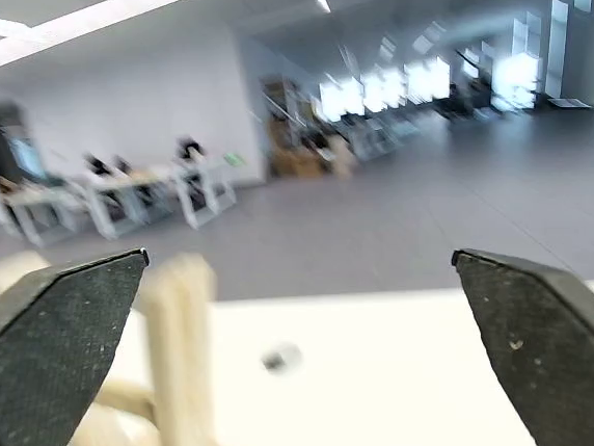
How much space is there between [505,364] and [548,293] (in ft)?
0.072

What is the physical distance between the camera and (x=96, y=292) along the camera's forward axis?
0.077 metres

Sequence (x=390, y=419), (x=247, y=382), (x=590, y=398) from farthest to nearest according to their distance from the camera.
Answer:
1. (x=247, y=382)
2. (x=390, y=419)
3. (x=590, y=398)

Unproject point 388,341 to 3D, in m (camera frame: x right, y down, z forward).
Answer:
(0.123, 0.159, 0.411)

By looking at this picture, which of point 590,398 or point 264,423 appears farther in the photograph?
point 264,423

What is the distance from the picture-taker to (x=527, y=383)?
6.2cm

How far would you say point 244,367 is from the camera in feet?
1.374

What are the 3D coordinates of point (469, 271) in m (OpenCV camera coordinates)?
(0.049, 0.014, 0.088)

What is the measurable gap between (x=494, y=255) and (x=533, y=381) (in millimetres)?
30

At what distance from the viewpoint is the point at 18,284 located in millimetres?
65

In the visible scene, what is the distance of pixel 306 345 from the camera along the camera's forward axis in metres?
0.434

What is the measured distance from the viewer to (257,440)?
1.024 feet

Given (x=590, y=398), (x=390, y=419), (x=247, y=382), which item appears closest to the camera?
(x=590, y=398)

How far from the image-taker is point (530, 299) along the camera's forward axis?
0.207ft

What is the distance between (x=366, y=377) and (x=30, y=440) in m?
0.366

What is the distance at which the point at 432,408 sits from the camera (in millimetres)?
310

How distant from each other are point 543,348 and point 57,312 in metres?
0.096

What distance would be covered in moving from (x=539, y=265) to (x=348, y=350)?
379 mm

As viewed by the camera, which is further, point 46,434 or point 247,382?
point 247,382

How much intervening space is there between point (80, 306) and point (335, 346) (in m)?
0.396

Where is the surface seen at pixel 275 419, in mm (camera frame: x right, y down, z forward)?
(-23, 214, 333)

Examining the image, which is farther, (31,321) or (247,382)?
(247,382)

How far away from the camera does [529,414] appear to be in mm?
61
